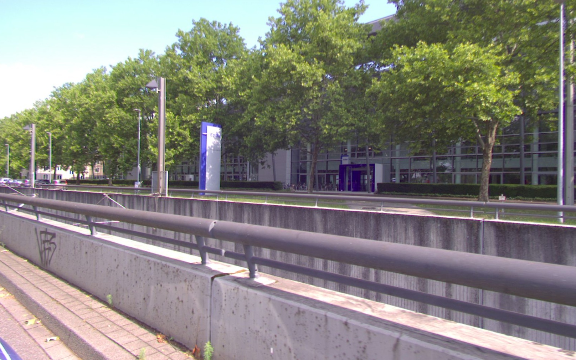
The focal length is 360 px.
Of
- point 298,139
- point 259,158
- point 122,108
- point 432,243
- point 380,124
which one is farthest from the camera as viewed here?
point 122,108

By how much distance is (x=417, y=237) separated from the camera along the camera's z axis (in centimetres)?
945

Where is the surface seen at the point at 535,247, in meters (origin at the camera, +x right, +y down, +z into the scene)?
(5.35, 1.41, 7.72)

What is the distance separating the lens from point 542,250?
303 inches

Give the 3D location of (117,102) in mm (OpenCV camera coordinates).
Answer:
(-20271, -8906, 42038)

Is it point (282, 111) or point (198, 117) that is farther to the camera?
point (198, 117)

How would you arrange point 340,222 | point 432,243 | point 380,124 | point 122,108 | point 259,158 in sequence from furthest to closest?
point 122,108
point 259,158
point 380,124
point 340,222
point 432,243

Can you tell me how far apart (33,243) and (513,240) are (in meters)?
9.37

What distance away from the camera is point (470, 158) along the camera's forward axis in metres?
42.6

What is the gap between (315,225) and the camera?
11.6 metres

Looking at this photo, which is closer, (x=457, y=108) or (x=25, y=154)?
(x=457, y=108)

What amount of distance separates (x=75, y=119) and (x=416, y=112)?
55.3 m

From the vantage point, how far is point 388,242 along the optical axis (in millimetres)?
9960

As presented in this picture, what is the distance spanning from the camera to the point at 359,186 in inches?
1910

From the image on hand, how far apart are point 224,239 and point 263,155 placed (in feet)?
55.5

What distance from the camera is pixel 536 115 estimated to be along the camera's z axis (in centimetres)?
1503

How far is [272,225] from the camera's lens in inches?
509

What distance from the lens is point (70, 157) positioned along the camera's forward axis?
55102mm

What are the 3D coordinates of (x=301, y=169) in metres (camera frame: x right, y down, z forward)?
(2.18, -1.65, 58.07)

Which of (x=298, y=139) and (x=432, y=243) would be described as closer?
(x=432, y=243)

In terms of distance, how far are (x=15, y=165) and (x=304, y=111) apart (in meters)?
76.1

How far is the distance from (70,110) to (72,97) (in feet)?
7.93

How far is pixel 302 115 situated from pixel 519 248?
58.3 ft
